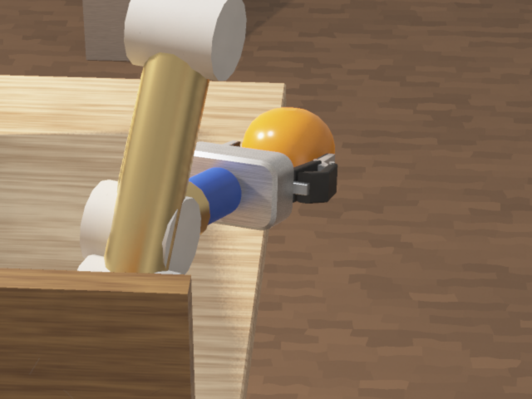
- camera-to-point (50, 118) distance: 2.16 meters
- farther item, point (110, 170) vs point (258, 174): point (110, 170)
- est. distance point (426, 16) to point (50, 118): 2.32 meters
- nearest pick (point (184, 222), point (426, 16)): point (184, 222)
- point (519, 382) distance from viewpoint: 3.25 meters
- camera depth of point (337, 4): 4.44 meters
